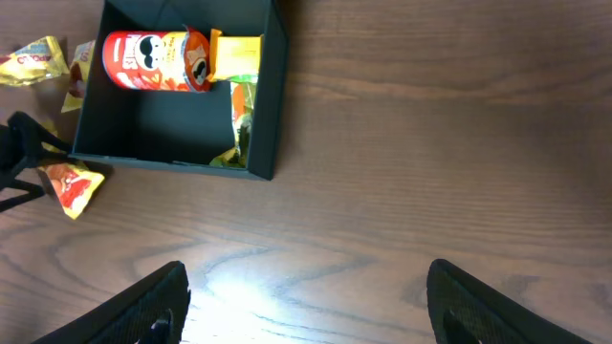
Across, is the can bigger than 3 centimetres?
Yes
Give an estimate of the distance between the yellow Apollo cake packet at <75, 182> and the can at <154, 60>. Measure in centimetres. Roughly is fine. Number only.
18
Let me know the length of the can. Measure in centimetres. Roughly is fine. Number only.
11
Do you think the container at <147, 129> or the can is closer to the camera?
can
